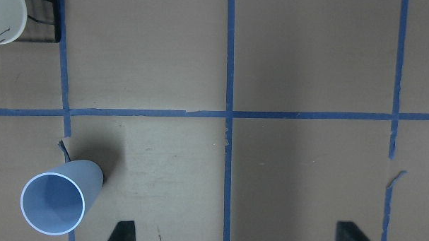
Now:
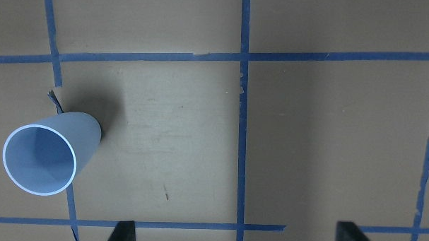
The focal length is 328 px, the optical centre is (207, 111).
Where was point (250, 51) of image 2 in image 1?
[234, 109]
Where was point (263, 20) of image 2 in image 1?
[245, 85]
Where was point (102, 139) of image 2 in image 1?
[103, 184]
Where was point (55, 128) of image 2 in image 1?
[67, 175]
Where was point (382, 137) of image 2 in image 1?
[348, 184]
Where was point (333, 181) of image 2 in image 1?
[308, 223]
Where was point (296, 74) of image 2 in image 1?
[273, 129]
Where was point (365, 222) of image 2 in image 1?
out of view
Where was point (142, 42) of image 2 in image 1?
[142, 100]
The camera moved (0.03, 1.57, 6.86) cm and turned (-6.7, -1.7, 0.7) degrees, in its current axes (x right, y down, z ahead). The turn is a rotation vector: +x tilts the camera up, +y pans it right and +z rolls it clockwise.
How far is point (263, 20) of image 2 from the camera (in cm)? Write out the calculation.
In image 1: (245, 85)
Lens distortion: small
With the camera's turn undone = (245, 85) rotated by (6.7, 1.7, -0.7) degrees = (255, 45)
Parallax in y = 45 - 20 = 25 px
Pixels from centre = 45 - 111 = -66 px
Depth = (focal length * move down - pixels from centre * move ahead) / parallax = (328 * 1.57 - (-66) * 6.86) / 25 = (514.96 - (-452.76)) / 25 = 967.72 / 25 = 38.7 cm
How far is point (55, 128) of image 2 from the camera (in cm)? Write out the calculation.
In image 1: (67, 175)
Lens distortion: small
With the camera's turn undone = (67, 175) rotated by (6.7, 1.7, -0.7) degrees = (81, 137)
Parallax in x = 81 - 55 = 26 px
Pixels from centre = 81 - 207 = -126 px
Depth = (focal length * move right - pixels from centre * move ahead) / parallax = (328 * 0.03 - (-126) * 6.86) / 26 = (9.84 - (-864.36)) / 26 = 874.2 / 26 = 33.6 cm
